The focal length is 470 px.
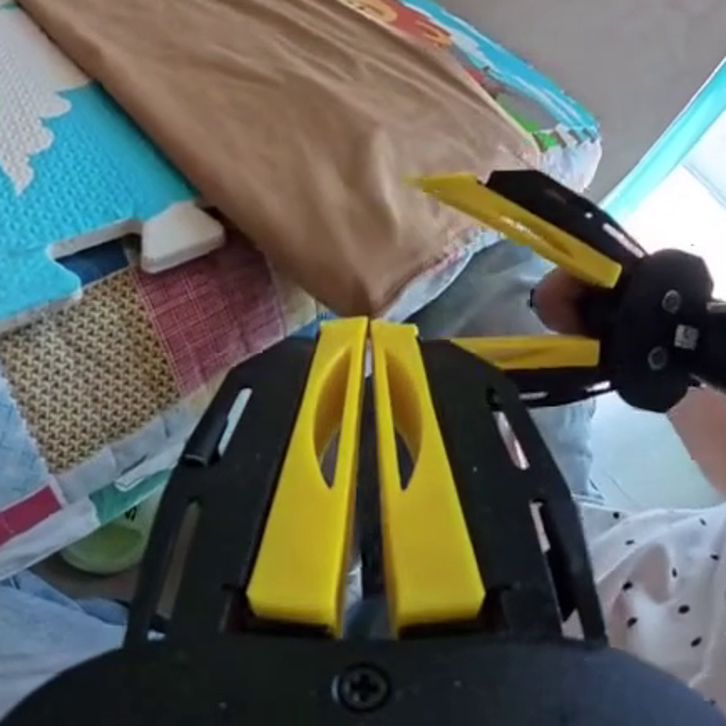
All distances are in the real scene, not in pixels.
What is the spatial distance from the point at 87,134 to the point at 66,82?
0.067 metres

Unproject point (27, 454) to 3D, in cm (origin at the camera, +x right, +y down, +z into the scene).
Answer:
(-15.2, 4.5, 18.3)

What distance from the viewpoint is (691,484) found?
1.428m

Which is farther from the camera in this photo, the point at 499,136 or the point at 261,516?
the point at 499,136

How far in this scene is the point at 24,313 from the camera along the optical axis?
171mm

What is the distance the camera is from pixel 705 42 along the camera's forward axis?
111.5cm

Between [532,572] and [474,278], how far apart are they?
0.511 m

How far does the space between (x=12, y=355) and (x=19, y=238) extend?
5.4 centimetres

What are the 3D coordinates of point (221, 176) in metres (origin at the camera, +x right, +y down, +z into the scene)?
(-0.077, -0.100, 0.236)

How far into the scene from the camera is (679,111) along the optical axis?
1292 millimetres

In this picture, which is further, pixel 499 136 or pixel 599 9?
pixel 599 9

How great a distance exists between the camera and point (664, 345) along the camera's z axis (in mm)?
183

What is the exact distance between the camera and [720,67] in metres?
1.144

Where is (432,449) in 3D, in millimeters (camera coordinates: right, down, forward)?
(13, 16, 86)

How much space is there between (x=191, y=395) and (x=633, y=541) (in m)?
0.281

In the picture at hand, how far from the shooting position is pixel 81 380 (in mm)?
202

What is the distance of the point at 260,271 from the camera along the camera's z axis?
0.266m

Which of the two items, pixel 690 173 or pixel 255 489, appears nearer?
pixel 255 489

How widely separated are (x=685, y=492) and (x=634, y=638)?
62.18 inches

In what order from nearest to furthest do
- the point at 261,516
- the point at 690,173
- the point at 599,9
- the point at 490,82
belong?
the point at 261,516
the point at 490,82
the point at 599,9
the point at 690,173

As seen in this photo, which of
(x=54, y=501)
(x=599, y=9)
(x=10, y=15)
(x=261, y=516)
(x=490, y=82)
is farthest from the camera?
(x=599, y=9)

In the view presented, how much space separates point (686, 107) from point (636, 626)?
5.920 feet

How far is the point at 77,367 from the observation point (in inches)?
7.96
